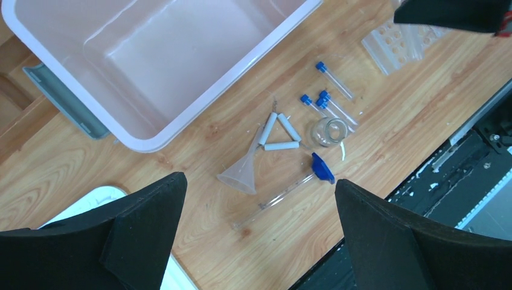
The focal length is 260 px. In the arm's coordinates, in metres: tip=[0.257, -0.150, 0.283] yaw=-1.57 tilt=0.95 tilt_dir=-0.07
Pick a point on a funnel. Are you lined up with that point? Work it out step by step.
Funnel: at (237, 176)
Going straight down, the gripper lands at: (245, 172)
Gap right in the image ≈ -0.011 m
Gap up in the image ≈ -0.006 m
Image right, in the arm's axes = (cos(yaw), sin(yaw)) = (cos(-1.57), sin(-1.57)) = (0.001, -1.000)
Image up, in the arm's axes = (-sin(yaw), cos(yaw)) = (1.000, 0.001)
Move = gap right × image right + gap up × image up = -0.011 × (0.001, -1.000) + (-0.006) × (1.000, 0.001) = (-0.006, 0.011) m
New position = tip + move = (0.257, -0.150) + (-0.006, 0.011) = (0.251, -0.139) m
Length of the move = √((-0.006)² + 0.011²) = 0.013 m
Lined up (within 0.02 m)? 0.013 < 0.02, so yes
